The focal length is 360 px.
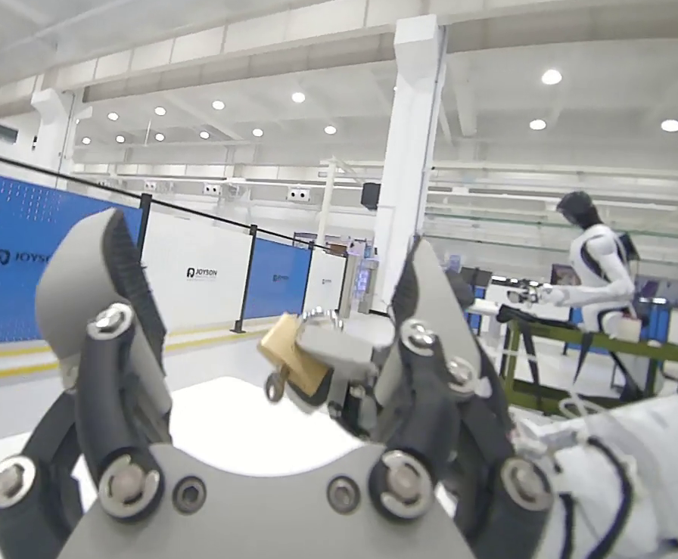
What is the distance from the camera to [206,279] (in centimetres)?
318.4

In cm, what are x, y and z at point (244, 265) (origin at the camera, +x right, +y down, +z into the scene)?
(-97.1, -13.5, 367.4)

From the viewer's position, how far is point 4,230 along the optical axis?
161.1 cm

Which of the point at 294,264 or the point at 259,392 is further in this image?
the point at 294,264

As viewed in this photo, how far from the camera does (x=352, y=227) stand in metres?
6.487

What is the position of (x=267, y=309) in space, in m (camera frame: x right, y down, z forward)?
(-0.831, 0.356, 4.211)

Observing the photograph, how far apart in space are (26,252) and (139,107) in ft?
19.321

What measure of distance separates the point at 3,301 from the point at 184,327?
1.473m

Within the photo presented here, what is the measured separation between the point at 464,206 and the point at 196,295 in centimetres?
490.2

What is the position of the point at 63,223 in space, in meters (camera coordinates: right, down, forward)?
(-1.644, -0.321, 1.899)

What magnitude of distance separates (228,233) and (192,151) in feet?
12.955

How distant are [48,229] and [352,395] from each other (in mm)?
2328

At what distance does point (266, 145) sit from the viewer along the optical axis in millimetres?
6604

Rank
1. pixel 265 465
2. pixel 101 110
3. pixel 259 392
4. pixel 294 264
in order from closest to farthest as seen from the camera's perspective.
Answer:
pixel 265 465
pixel 259 392
pixel 294 264
pixel 101 110

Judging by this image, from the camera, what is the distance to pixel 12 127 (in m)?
5.890

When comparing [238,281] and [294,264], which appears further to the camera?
[294,264]

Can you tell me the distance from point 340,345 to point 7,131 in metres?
9.184

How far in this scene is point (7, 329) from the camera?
5.650 ft

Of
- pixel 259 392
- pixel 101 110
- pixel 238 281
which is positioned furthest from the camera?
pixel 101 110

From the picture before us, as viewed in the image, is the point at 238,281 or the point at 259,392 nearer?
the point at 259,392

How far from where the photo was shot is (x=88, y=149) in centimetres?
657.8

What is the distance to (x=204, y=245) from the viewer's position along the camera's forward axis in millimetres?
3084

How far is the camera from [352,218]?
21.275 feet
